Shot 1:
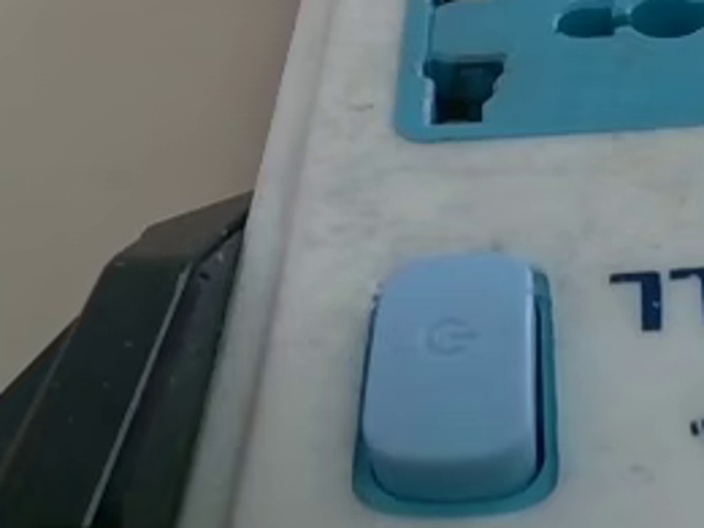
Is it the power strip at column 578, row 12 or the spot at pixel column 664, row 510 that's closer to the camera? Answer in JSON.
{"value": "spot at pixel column 664, row 510"}
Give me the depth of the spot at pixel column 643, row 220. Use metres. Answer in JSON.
{"value_m": 0.079}
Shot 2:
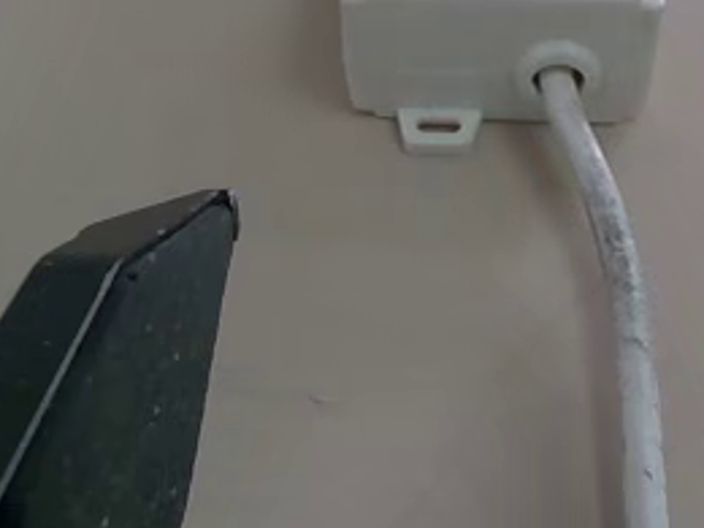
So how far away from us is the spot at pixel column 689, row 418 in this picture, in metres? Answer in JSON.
{"value_m": 0.176}
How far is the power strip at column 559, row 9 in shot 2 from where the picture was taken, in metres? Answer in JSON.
{"value_m": 0.180}
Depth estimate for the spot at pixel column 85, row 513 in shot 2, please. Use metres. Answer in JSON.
{"value_m": 0.073}
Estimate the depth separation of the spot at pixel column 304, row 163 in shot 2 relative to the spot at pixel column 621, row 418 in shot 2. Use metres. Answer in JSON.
{"value_m": 0.041}
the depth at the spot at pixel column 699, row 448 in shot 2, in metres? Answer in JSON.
{"value_m": 0.173}
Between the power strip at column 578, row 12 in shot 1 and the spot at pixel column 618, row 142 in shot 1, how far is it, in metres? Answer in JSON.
{"value_m": 0.021}
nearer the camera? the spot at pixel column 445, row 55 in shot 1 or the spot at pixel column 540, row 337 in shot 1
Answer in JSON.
{"value": "spot at pixel column 540, row 337 in shot 1"}
